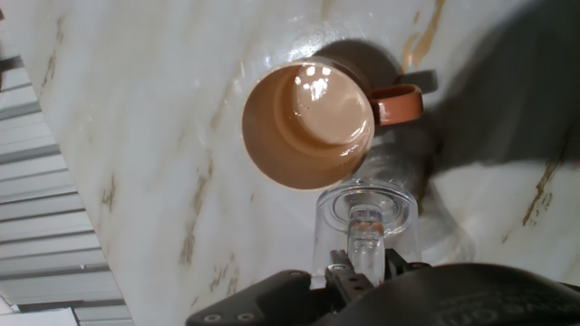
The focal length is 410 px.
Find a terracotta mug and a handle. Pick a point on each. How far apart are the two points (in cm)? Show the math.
Terracotta mug: at (314, 109), depth ≈ 33.9 cm
Handle: at (395, 100), depth ≈ 24.9 cm
Offset across the image ≈ 4.5 cm
Depth offset = 33.9 - 24.9 = 9.0 cm
Total distance = √(offset across the image² + depth offset²) = √(4.5² + 9.0²) = 10.1 cm
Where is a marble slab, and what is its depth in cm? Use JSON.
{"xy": [146, 68], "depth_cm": 36.9}
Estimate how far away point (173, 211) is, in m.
0.410
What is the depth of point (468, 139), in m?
0.330
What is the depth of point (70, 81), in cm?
39.0
